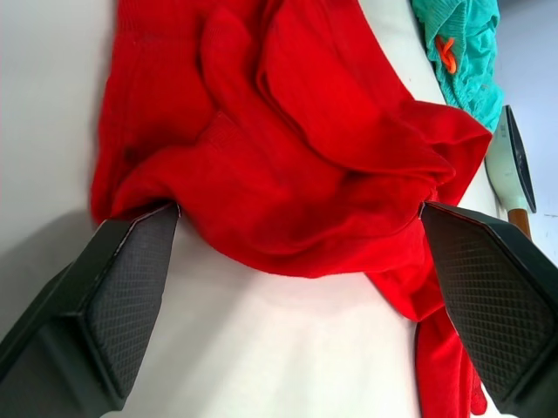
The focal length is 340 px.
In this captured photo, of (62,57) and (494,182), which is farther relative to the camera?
(494,182)

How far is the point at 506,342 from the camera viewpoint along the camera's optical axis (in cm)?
6.4

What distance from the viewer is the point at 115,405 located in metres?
0.065

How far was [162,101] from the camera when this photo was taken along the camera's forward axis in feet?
0.320

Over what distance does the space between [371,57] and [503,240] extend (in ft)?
0.586

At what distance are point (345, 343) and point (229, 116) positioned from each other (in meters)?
0.108

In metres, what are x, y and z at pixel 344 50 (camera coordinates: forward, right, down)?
(0.192, 0.037, -0.088)

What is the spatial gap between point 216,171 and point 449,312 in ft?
0.238

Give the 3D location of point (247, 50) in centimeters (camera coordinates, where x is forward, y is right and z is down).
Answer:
(12.3, -1.2, -5.6)

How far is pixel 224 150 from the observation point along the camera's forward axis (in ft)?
0.339

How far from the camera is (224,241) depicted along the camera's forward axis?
0.334 feet

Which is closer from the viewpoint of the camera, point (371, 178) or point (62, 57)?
point (62, 57)

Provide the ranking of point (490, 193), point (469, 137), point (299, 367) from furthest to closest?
point (490, 193) → point (469, 137) → point (299, 367)

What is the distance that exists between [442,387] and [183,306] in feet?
0.552

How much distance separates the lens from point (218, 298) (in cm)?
10.4

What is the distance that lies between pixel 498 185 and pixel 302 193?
569 mm

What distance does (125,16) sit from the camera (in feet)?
0.323

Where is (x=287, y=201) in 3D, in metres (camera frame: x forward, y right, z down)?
(0.122, 0.003, -0.002)

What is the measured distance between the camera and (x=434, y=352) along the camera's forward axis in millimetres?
196

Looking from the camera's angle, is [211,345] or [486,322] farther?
[211,345]

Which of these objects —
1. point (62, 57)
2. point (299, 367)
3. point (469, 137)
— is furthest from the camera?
point (469, 137)

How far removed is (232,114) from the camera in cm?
11.2

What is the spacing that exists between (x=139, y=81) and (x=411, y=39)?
35.9cm
